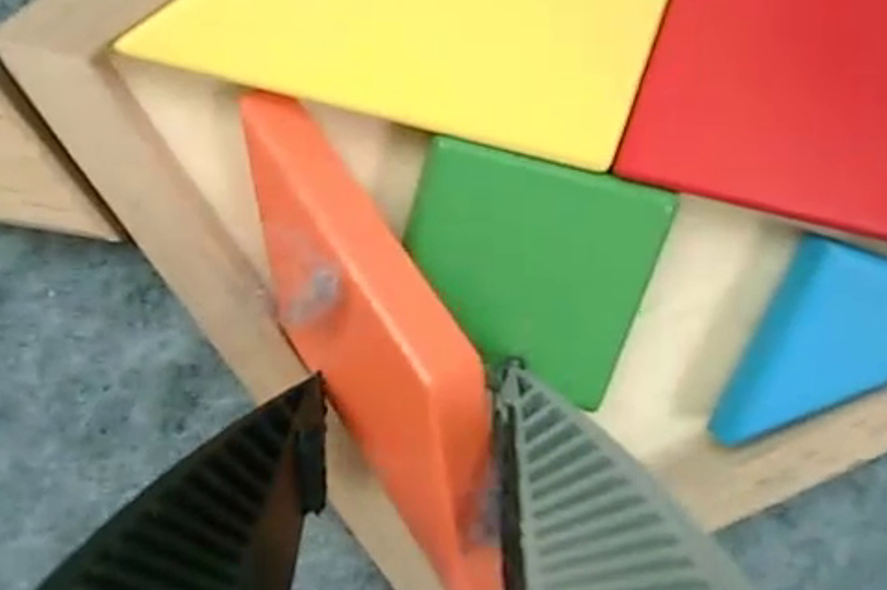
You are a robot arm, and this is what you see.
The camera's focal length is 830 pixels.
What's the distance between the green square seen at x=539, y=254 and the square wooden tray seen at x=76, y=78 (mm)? ~66 mm
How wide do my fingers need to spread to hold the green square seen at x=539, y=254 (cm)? ~3.4 cm
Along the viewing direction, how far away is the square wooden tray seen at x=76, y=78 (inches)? ~4.3 in
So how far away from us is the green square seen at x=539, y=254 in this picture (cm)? ~11.5 cm
